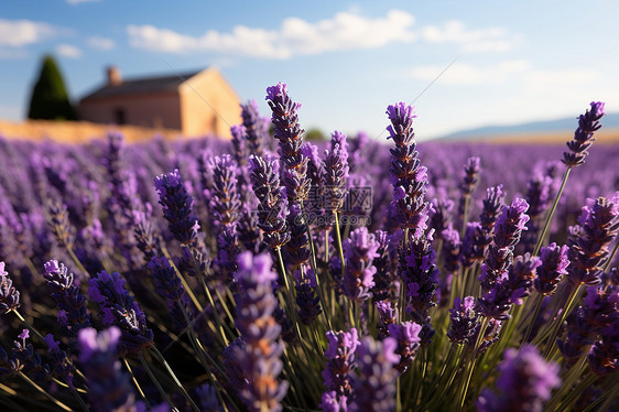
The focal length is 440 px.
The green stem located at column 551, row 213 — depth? 260 millimetres.
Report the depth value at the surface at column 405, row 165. 247 millimetres.
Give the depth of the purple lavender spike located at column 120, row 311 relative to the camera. 238 millimetres.
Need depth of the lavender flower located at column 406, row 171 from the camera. 247 millimetres.
